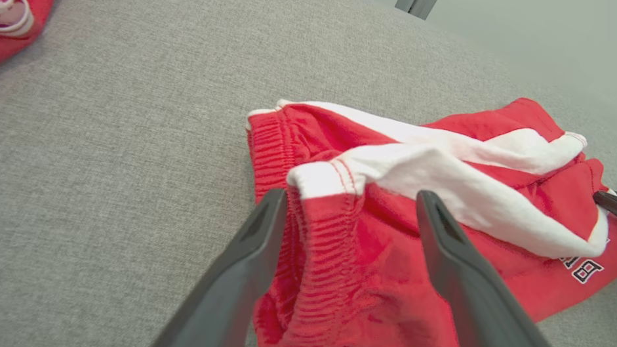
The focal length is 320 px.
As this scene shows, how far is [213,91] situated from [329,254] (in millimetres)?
150

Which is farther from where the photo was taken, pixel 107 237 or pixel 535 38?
pixel 535 38

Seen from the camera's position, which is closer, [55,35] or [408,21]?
[55,35]

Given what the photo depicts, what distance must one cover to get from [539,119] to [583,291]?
0.155 meters

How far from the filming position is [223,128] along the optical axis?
7.76 inches

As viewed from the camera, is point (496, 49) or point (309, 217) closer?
point (309, 217)

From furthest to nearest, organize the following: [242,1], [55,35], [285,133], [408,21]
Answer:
[408,21]
[242,1]
[55,35]
[285,133]

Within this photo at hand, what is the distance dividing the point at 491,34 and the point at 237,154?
2.403 feet

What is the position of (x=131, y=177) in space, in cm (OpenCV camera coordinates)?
(-8.8, 0.2, 16.9)

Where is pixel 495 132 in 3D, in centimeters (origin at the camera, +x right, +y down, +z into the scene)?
(14.2, -3.2, 23.2)

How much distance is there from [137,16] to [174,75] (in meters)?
0.062

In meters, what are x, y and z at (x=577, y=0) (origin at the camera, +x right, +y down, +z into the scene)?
(0.550, -0.358, 0.597)

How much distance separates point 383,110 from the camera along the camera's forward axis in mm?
245

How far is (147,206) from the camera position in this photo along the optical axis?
16.3 cm

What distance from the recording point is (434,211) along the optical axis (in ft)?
0.293

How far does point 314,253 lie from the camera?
100mm

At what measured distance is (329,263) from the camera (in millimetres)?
101

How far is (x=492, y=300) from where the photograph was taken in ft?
0.208

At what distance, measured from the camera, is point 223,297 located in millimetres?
70

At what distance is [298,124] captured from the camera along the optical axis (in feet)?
0.487

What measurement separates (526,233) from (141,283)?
18.9 centimetres

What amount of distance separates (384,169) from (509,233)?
9.4cm

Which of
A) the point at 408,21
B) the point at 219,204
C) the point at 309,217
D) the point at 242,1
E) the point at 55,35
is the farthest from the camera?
the point at 408,21
